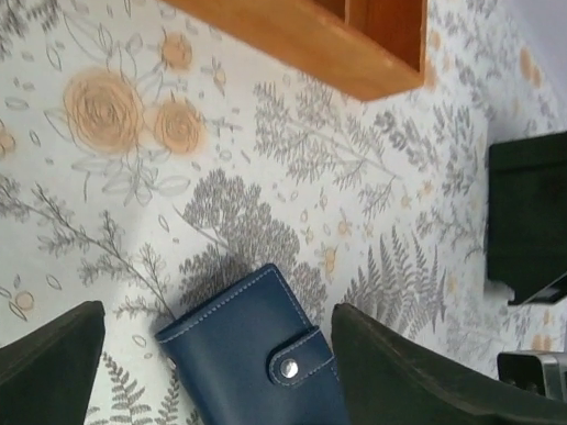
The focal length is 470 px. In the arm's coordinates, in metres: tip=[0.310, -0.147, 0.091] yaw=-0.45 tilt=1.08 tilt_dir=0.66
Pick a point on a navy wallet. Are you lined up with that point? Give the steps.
Navy wallet: at (247, 350)
Spot straight below the gripper: (97, 298)
Error right in the image ~ 0.072 m
Error up in the image ~ -0.029 m
Image right, in the arm's axes = (cos(yaw), sin(yaw)) = (cos(-0.45), sin(-0.45)) = (0.900, -0.435)
Image up, in the arm's axes = (-sin(yaw), cos(yaw)) = (0.435, 0.900)
Move = error right * image right + error up * image up = 0.072 * (0.900, -0.435) + (-0.029) * (0.435, 0.900) = (0.052, -0.057) m
New position = tip + move = (0.310, -0.147) + (0.052, -0.057) = (0.362, -0.204) m
Length of the move = sqrt(0.052**2 + (-0.057)**2) = 0.077 m
Lined up (within 0.02 m)? 0.077 >= 0.02, so no
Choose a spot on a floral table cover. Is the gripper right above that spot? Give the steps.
Floral table cover: at (40, 151)
Spot straight below the gripper: (97, 298)
Error right in the image ~ -0.028 m
Error up in the image ~ 0.063 m
Image right, in the arm's axes = (cos(yaw), sin(yaw)) = (cos(-0.45), sin(-0.45)) = (0.900, -0.435)
Image up, in the arm's axes = (-sin(yaw), cos(yaw)) = (0.435, 0.900)
Move = error right * image right + error up * image up = -0.028 * (0.900, -0.435) + 0.063 * (0.435, 0.900) = (0.002, 0.069) m
New position = tip + move = (0.310, -0.147) + (0.002, 0.069) = (0.312, -0.078) m
Length of the move = sqrt(0.002**2 + 0.069**2) = 0.069 m
Lined up (within 0.02 m)? 0.069 >= 0.02, so no
